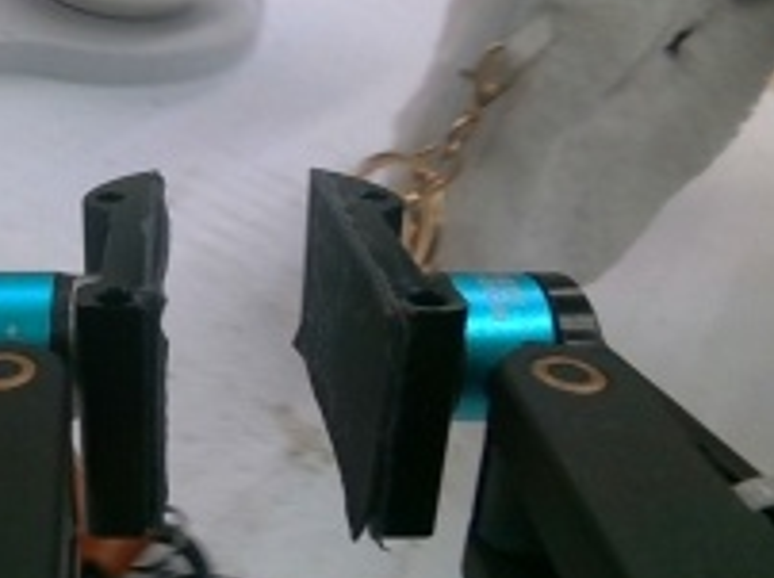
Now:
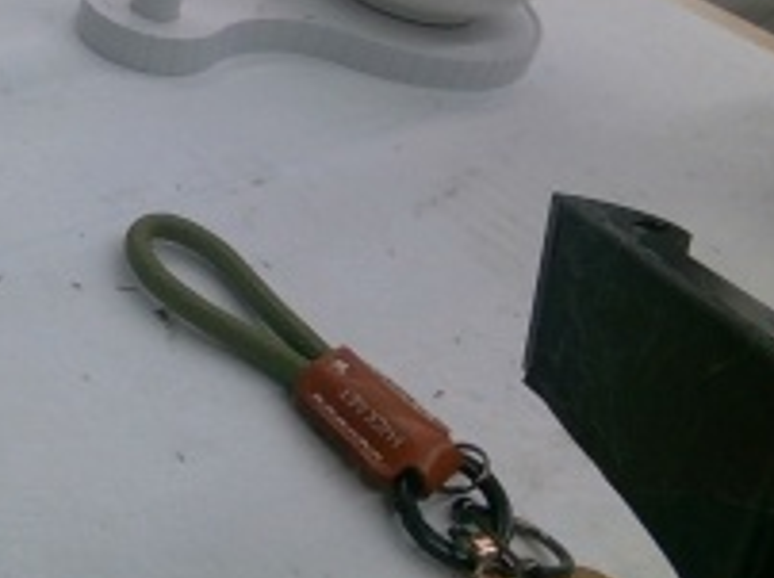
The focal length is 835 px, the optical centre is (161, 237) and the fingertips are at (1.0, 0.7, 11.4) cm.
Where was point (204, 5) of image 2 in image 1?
out of view
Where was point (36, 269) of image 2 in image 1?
out of view
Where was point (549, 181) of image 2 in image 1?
[275, 165]
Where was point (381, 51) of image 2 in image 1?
[89, 57]
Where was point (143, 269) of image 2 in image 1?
out of view
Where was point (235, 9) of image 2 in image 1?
out of view
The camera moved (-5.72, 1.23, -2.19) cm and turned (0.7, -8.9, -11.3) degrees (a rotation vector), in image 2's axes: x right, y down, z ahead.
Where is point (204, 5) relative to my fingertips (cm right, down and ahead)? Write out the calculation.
In image 1: out of view, so can't triangulate
Depth by eye ≈ 34.5 cm
Right of the camera = (x − centre x) × depth / focal length = (204 − 161) × 34.5 / 835 = 1.8 cm
Down from the camera = (y − centre y) × depth / focal length = (5 − 237) × 34.5 / 835 = -9.6 cm
From the fingertips = (right, down, depth) − fingertips = (1.8, -9.6, 34.5) − (1.0, 0.7, 11.4) = (0.8, -10.3, 23.1) cm
Between the fingers? no
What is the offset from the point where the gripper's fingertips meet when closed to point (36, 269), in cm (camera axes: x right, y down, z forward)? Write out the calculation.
In image 1: out of view, so can't triangulate
Depth by eye ≈ 22.5 cm
Right of the camera = (x − centre x) × depth / focal length = (36 − 161) × 22.5 / 835 = -3.4 cm
Down from the camera = (y − centre y) × depth / focal length = (269 − 237) × 22.5 / 835 = 0.9 cm
From the fingertips = (right, down, depth) − fingertips = (-3.4, 0.9, 22.5) − (1.0, 0.7, 11.4) = (-4.4, 0.2, 11.1) cm
Between the fingers? no
